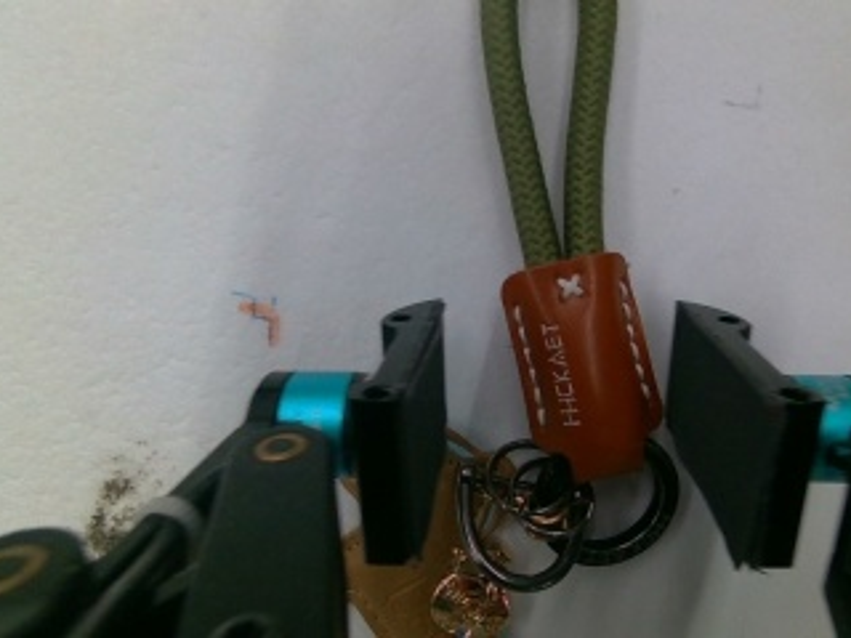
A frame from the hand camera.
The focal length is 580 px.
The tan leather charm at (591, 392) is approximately 22 millimeters in width.
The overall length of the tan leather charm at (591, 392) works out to 37 millimeters.
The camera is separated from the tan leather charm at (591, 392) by 96 millimeters.
